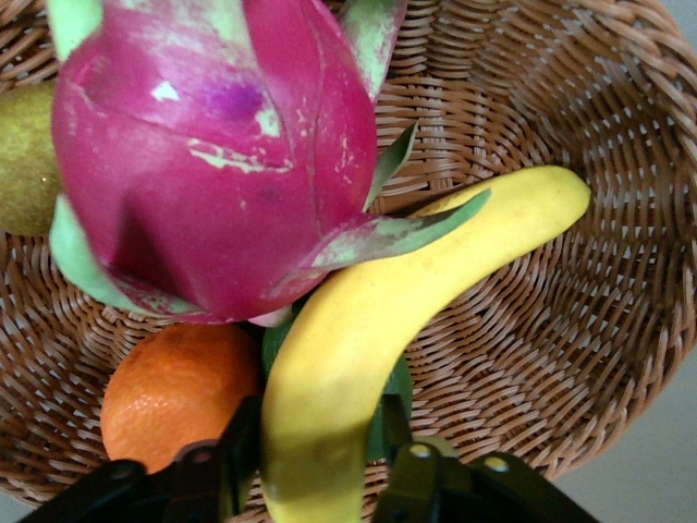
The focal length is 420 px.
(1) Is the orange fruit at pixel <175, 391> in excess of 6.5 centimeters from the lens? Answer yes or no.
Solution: Yes
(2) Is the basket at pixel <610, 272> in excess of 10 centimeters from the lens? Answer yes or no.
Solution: Yes
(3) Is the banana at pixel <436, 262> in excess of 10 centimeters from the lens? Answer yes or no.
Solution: Yes
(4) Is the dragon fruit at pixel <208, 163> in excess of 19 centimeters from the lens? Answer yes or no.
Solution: No
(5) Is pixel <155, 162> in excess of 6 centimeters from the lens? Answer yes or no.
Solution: Yes
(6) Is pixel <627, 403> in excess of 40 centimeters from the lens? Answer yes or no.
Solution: No
